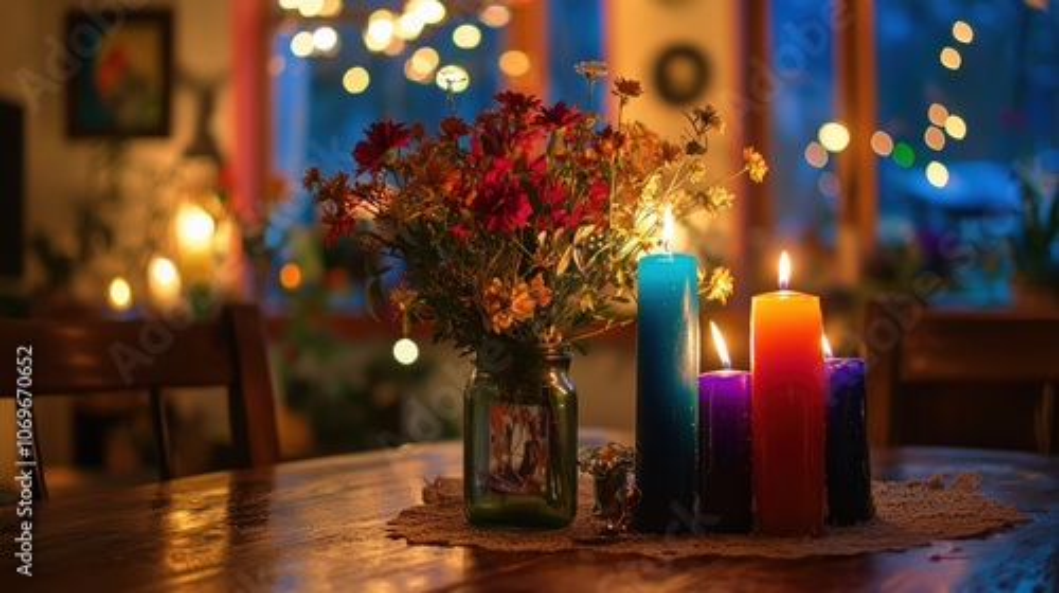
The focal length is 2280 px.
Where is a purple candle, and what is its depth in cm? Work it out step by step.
Location: (725, 447)
Opposite edges: (712, 322), (727, 532)
Size in the image = √((727 - 712)² + (532 - 322)²) = 211 px
Real size ≈ 15.7 cm
Depth = focal length · real size / size in the image = 2280 · 15.7 / 211 = 169.6 cm
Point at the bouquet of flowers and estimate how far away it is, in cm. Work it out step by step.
Location: (524, 214)
Opposite edges: (329, 231), (761, 176)
Size in the image = √((761 - 329)² + (231 - 176)²) = 435 px
Real size ≈ 32.4 cm
Depth = focal length · real size / size in the image = 2280 · 32.4 / 435 = 169.8 cm
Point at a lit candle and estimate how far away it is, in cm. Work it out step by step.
Location: (668, 392)
Opposite edges: (663, 532), (668, 214)
Size in the image = √((668 - 663)² + (532 - 214)²) = 318 px
Real size ≈ 23.6 cm
Depth = focal length · real size / size in the image = 2280 · 23.6 / 318 = 169.2 cm
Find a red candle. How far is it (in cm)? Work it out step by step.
Location: (786, 409)
Opposite edges: (784, 253), (791, 534)
Size in the image = √((791 - 784)² + (534 - 253)²) = 281 px
Real size ≈ 20.8 cm
Depth = focal length · real size / size in the image = 2280 · 20.8 / 281 = 168.8 cm
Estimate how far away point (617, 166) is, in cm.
171.2
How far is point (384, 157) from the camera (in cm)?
170.0
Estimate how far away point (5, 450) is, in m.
1.97
